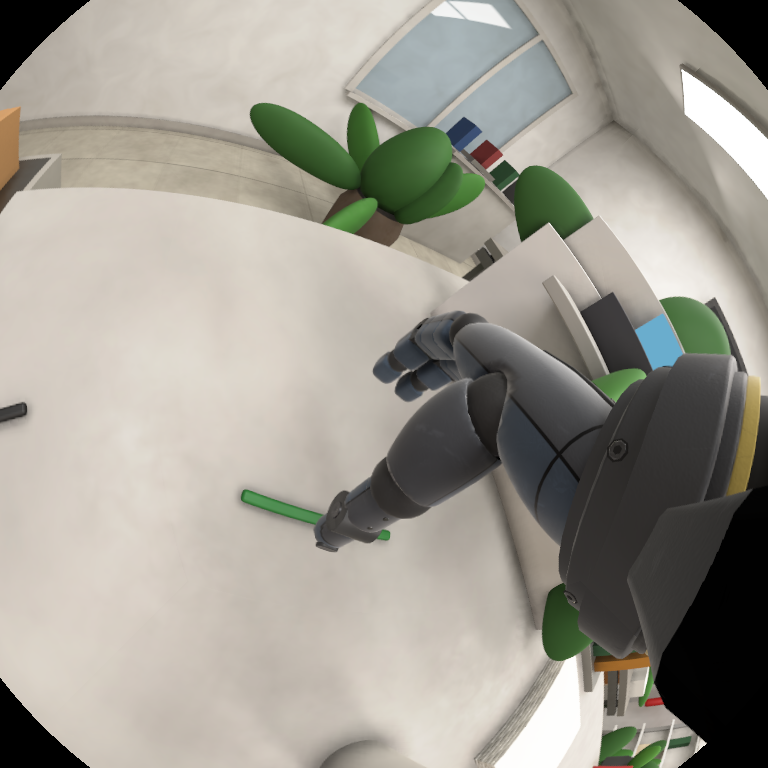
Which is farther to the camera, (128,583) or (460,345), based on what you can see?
(128,583)

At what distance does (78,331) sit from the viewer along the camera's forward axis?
0.159m

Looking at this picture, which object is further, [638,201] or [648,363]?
[638,201]

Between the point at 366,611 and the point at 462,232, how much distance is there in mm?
3425

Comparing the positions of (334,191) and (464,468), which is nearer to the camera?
(464,468)

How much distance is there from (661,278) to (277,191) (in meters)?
3.979

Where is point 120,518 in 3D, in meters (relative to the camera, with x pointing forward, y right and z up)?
(0.140, -0.201, -0.102)

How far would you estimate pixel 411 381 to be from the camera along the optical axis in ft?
0.581

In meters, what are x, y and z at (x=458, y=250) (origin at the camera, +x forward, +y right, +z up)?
(3.207, 0.904, 1.621)

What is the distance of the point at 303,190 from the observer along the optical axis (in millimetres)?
2032

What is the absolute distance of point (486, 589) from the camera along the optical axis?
0.334 meters

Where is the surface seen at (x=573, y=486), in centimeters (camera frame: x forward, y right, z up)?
(4.3, 3.5, -1.9)

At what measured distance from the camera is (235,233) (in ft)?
1.072

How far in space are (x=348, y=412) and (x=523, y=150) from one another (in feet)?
13.741

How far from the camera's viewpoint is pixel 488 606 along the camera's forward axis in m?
0.321

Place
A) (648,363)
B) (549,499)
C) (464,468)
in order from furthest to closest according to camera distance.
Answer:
(648,363), (464,468), (549,499)

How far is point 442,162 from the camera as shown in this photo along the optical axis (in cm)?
129.5

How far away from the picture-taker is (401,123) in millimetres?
2030

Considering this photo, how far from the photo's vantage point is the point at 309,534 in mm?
237

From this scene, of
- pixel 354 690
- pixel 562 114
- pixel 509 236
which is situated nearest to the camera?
pixel 354 690

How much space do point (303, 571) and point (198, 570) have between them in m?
0.093

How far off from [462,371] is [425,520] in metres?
0.288

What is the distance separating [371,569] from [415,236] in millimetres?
3109
